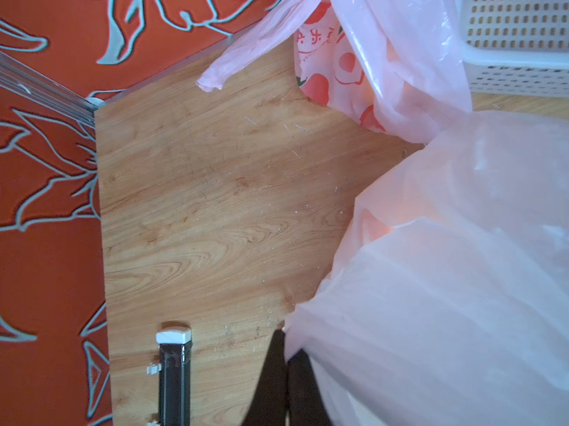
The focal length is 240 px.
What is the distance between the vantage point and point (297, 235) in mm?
338

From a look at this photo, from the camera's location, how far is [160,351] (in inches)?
14.11

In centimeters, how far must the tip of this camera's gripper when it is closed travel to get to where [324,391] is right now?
2.7

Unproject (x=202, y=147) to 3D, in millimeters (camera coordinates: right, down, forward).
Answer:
(-138, -105, 404)

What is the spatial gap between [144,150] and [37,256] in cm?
22.0

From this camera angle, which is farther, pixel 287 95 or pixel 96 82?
pixel 96 82

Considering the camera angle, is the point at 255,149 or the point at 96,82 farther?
the point at 96,82

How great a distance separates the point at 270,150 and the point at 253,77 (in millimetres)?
127

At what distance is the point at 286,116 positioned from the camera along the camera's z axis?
366mm

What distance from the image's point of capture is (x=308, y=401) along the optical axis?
0.06m

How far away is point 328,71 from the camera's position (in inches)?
11.59

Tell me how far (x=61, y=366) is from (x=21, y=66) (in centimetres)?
44.7

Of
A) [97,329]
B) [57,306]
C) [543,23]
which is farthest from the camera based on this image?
[97,329]

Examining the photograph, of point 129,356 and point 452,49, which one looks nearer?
point 452,49

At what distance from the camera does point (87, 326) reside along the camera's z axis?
41.2cm

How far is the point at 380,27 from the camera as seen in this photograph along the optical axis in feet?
0.65

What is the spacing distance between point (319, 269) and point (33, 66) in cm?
55.4

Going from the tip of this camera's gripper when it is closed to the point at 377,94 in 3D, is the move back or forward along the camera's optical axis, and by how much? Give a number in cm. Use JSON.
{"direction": "forward", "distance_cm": 14.3}

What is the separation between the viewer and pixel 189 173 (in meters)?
0.40

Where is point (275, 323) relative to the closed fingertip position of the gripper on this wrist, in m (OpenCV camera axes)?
(-0.013, 0.094, 0.235)

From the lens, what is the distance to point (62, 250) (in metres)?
0.41

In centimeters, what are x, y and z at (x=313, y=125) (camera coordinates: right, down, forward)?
(4.4, -12.2, 35.1)

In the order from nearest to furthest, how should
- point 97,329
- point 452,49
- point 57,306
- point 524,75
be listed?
point 452,49 → point 524,75 → point 57,306 → point 97,329

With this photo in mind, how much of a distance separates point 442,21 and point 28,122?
0.60 metres

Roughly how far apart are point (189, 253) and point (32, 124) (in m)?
0.35

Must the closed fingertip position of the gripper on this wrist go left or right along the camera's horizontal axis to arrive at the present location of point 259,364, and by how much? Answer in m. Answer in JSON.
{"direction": "left", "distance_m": 0.035}

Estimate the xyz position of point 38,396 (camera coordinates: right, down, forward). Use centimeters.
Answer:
(-33.7, 23.5, 33.9)
